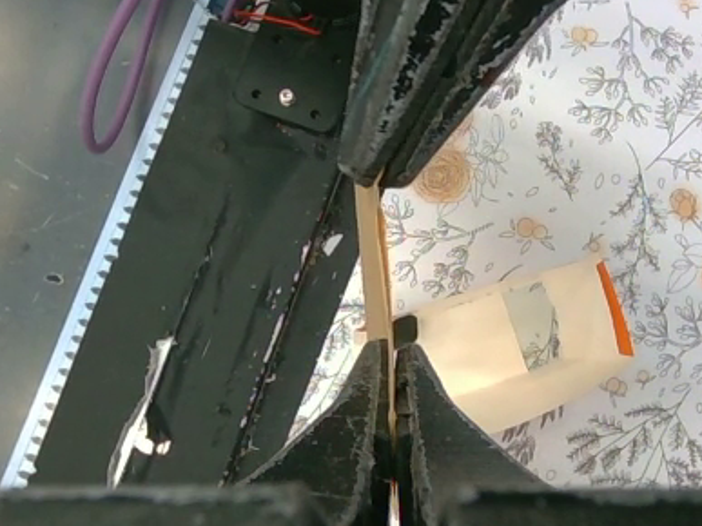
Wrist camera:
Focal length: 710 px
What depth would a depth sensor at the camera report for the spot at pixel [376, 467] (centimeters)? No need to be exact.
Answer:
9 centimeters
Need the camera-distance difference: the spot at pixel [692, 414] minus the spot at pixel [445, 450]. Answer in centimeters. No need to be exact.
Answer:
35 centimeters
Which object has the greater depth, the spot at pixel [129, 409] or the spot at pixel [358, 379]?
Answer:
The spot at pixel [129, 409]
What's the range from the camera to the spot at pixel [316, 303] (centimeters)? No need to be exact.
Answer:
46 centimeters
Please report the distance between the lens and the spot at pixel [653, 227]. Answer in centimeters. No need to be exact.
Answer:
45 centimeters
